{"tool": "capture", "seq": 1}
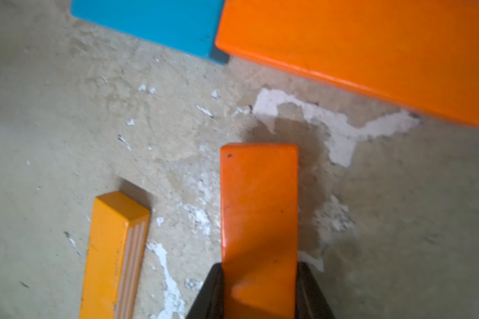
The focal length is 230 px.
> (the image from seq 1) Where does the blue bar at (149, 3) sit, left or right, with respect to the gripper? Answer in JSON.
{"estimate": "left"}
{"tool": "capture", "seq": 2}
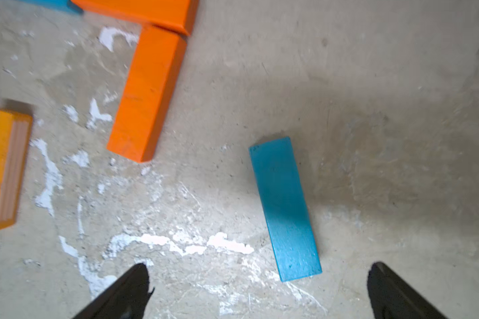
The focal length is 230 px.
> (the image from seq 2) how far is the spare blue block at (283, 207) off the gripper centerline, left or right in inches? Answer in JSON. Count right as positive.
{"right_in": 0.7}
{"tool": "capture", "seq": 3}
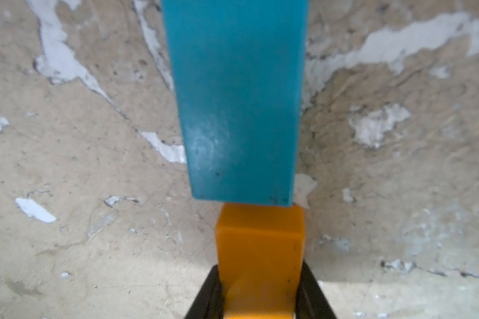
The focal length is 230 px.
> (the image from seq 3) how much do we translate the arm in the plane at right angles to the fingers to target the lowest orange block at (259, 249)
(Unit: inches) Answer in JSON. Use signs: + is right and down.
{"right_in": 0.0, "down_in": -1.1}
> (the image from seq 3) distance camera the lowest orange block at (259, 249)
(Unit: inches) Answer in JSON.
{"estimate_in": 2.9}
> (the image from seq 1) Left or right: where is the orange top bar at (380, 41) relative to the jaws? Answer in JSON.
{"estimate": "right"}
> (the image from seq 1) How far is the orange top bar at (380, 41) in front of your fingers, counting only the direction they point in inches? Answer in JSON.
{"estimate_in": 0.4}
